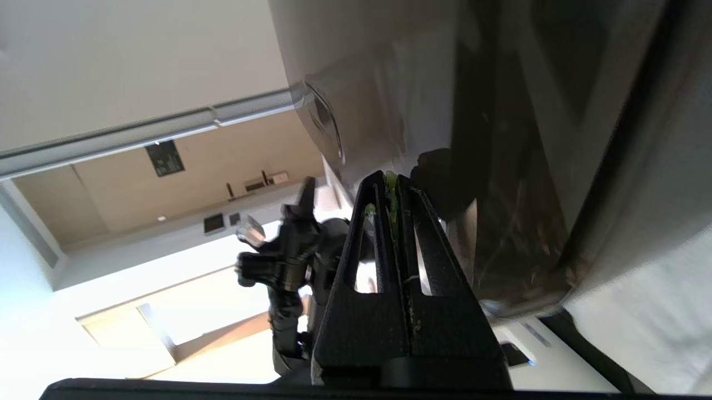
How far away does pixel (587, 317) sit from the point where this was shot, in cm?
34.4
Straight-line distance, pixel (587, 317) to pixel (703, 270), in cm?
12.7
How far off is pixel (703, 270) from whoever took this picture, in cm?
23.7
